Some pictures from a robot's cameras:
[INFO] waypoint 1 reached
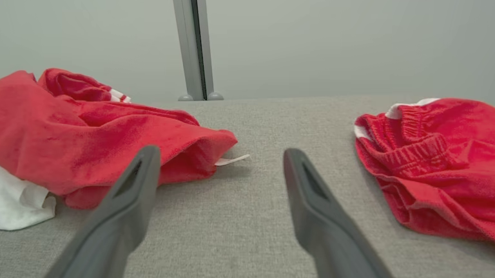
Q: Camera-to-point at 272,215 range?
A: 24.4 centimeters
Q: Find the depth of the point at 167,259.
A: 21.2 centimeters
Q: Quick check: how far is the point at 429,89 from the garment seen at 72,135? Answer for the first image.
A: 72.6 centimeters
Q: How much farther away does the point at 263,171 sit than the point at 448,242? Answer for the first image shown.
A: 6.5 centimeters
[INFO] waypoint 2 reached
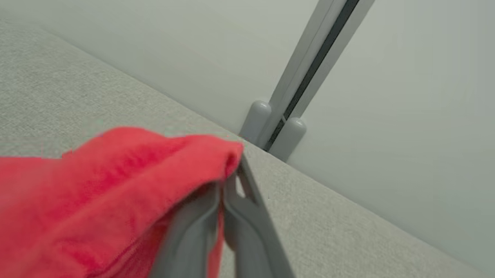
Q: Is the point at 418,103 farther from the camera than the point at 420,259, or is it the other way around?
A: the point at 418,103
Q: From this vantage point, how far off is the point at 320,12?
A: 46.9 centimeters
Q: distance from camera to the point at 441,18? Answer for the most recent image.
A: 42.1 centimeters
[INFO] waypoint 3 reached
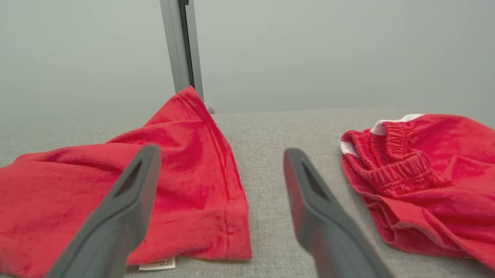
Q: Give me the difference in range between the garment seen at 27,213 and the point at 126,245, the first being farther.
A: 15.1 centimeters
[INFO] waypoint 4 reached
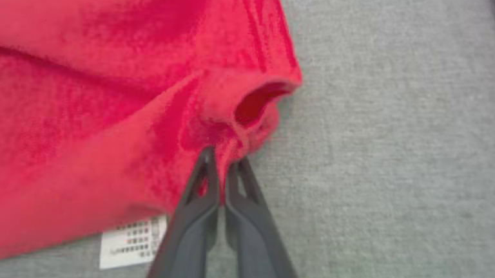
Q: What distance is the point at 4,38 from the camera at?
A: 10.9 centimeters
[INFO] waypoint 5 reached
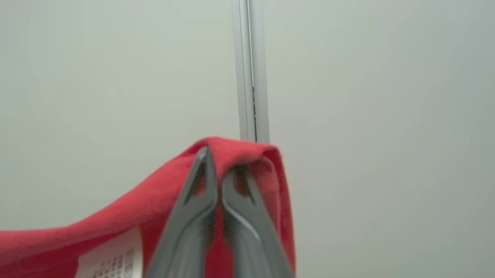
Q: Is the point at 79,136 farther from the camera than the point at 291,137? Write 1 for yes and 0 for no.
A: 1
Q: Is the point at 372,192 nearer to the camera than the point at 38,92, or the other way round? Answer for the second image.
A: the point at 38,92
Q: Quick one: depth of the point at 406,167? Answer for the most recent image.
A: 69.6 centimeters
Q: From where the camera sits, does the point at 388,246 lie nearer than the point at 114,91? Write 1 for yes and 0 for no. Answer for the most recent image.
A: 1
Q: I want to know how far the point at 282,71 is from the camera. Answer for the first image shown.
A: 71.2 centimeters
